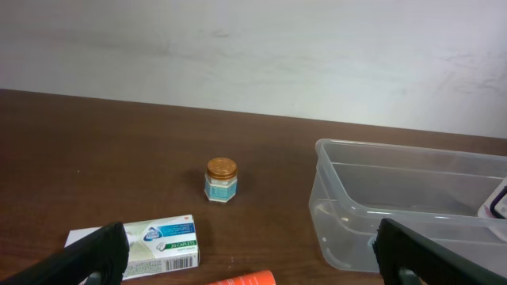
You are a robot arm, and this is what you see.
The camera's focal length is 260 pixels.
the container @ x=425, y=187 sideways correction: 248 mm right
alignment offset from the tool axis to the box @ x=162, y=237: 93 mm left, 129 mm down
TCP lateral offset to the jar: 41 mm left
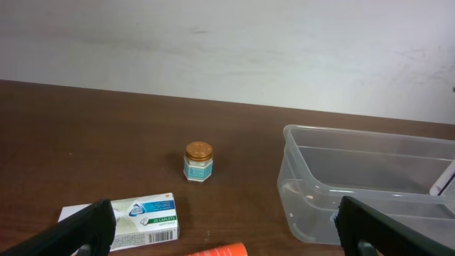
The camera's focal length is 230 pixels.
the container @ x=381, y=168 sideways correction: 248 mm right
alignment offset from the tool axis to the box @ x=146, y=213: 93 mm left, 129 mm down
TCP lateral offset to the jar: 41 mm left
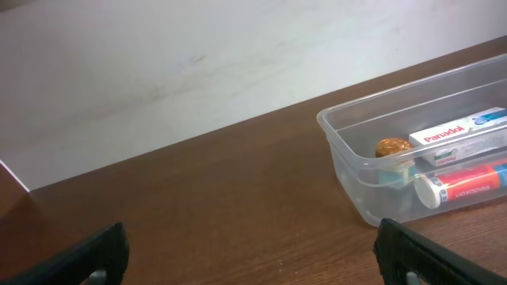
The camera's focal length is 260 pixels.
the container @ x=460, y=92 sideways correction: 278 mm right
